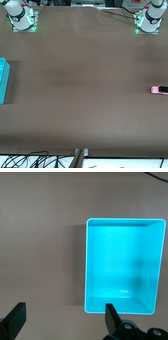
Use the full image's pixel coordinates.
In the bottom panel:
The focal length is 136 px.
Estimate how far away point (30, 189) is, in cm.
46.0
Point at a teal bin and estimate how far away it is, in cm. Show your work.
Position in the image: (159, 267)
Endpoints: (85, 264), (160, 267)
Apparent size = sqrt((160 - 85)**2 + (267 - 264)**2) = 75 px
Physical size ~ 23.5 cm
Depth = focal length * physical size / apparent size = 136 * 23.5 / 75 = 42.6 cm
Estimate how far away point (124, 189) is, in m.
0.450
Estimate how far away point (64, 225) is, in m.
0.476
